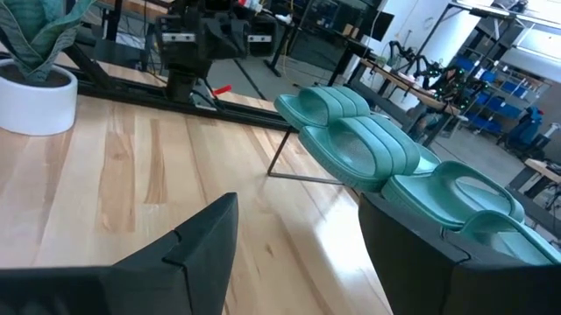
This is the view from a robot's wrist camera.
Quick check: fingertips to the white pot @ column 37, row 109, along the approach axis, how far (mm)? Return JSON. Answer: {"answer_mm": 287}
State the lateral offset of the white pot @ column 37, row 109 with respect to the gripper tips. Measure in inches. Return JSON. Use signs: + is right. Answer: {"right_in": -13.5}
